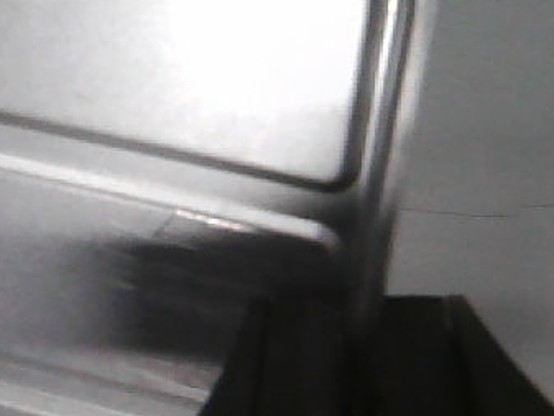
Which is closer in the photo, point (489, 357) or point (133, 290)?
point (489, 357)

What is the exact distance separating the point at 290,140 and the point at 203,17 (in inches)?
0.85

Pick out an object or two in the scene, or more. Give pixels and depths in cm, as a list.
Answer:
- tray (69, 92): 11.9 cm

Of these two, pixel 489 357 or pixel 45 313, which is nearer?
pixel 489 357

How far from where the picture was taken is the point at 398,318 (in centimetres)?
10.7

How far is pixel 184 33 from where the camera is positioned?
117 mm

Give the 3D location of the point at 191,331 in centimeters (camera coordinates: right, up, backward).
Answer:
(-1.3, -1.9, -12.9)

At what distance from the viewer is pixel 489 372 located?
0.092 meters

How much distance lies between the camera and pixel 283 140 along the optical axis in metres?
0.118

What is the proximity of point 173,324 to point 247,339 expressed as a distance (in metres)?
0.027

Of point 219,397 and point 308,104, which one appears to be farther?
point 308,104

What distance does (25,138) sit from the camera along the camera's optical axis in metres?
0.123

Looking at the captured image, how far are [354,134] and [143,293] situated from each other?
0.131 ft

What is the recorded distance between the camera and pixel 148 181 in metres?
0.121

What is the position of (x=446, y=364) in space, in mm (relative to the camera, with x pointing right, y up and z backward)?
(20, -19, -97)

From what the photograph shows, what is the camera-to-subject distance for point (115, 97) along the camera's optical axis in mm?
118

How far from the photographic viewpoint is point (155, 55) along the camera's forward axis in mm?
119

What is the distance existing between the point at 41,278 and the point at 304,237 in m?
0.041
